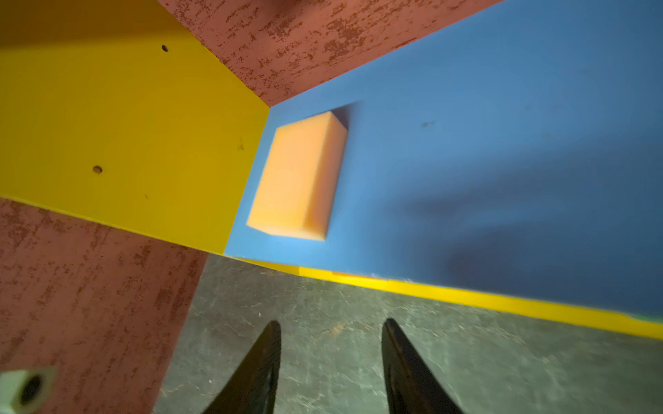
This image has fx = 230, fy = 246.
Now find how far the spot at x=299, y=227 is from the spot at x=145, y=381.
a. 97.3 cm b. 38.7 cm c. 24.4 cm d. 61.3 cm
=> d
Checking: how far is the spot at x=263, y=309 from my camera right now?
a. 19.3 cm b. 39.6 cm c. 27.7 cm
=> b
The spot at x=233, y=280: more than 30 cm from the lens or not?
a. No b. Yes
=> b
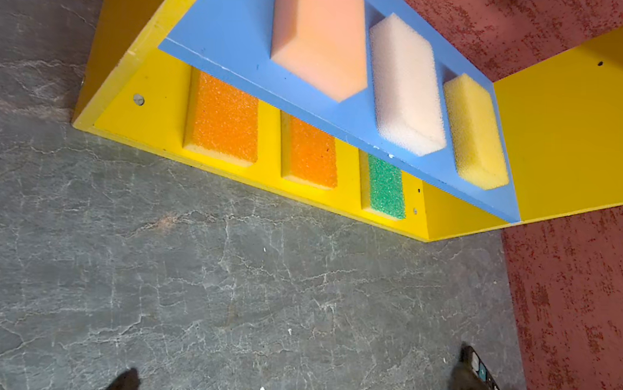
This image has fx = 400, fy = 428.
Now find how far the spot at x=226, y=367 is from the spot at x=464, y=372.
a. 30.0 cm b. 62.4 cm c. 129.9 cm
=> a
Checking: how far is the spot at x=619, y=143 from my camera right now?
a. 18.4 cm b. 47.2 cm c. 75.6 cm d. 29.5 cm
=> b
The spot at x=506, y=50: more than 100 cm from the lens or not?
a. No b. Yes
=> a
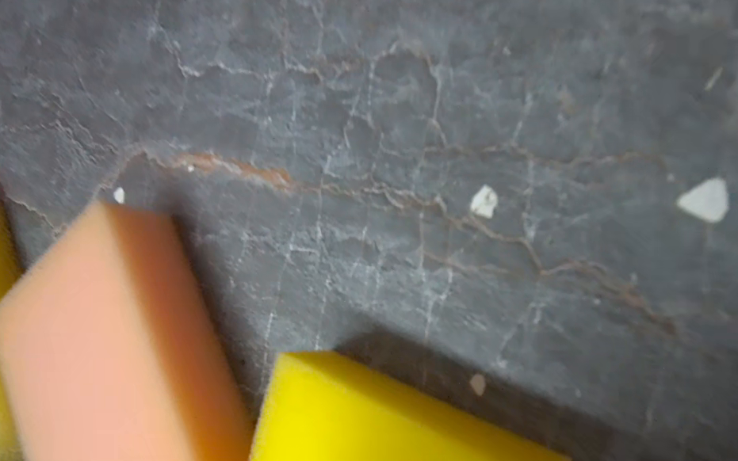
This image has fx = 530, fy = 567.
Now find how far the spot at x=335, y=266 is from the spot at x=353, y=452.
a. 17.0 cm b. 9.8 cm c. 5.7 cm d. 3.3 cm
=> c
Checking: how far is the spot at x=564, y=127 from my camera right now?
a. 7.7 cm b. 23.5 cm c. 13.4 cm
=> c
The spot at x=335, y=266: more than 40 cm from the lens or not?
a. Yes b. No
=> b
